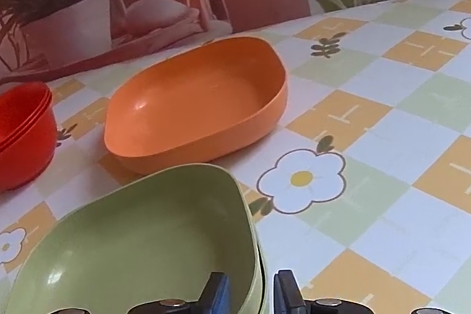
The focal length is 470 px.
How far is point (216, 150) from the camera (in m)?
0.31
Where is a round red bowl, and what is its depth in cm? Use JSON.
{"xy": [10, 168], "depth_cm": 35.9}
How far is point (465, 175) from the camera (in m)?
0.25
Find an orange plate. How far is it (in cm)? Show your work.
Pixel: (203, 104)
Edge pixels: (105, 143), (284, 71)
Apparent size = √((284 − 105)² + (143 − 71)²) = 193 px
Real size ≈ 14.7 cm
Distance = focal length × real size ÷ apparent size = 470 × 14.7 ÷ 193 = 35.8 cm
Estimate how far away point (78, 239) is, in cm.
22.1
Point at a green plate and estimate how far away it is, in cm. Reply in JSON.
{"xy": [151, 241], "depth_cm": 21.1}
